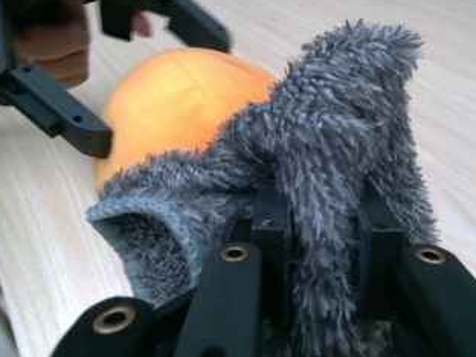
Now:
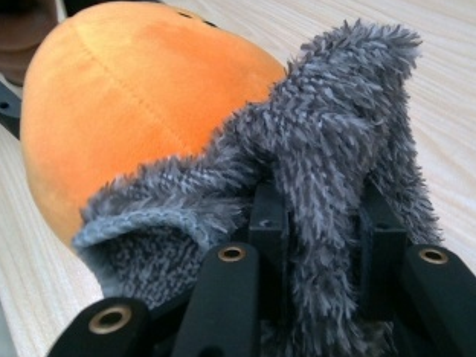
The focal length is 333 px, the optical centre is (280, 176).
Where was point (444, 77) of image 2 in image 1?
[468, 138]
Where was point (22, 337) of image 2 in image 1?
out of view
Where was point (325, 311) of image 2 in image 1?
moved
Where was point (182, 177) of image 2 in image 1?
moved
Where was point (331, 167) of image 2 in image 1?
moved
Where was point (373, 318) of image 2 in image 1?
on the gripper
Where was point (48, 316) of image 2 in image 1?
out of view
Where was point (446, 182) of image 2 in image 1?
out of view
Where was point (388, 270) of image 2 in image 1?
on the gripper
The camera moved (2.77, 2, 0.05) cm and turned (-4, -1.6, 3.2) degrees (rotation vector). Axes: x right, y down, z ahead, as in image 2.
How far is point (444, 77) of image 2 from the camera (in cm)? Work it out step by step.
Same point in image 1: (468, 138)
Lens distortion: small
Corrected for the turn = (468, 138) rotated by (4, 1.6, -3.2) degrees = (480, 102)
Parallax in x = 480 - 444 = 36 px
Pixels from centre = 480 - 280 = 200 px
Depth = (focal length · move right - pixels from centre · move ahead) / parallax = (333 · 2.77 - 200 · 0.05) / 36 = (922.41 - 10) / 36 = 912.41 / 36 = 25.3 cm
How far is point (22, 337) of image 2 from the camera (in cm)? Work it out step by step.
Same point in image 1: out of view, so can't triangulate
Estimated depth ≈ 16.4 cm
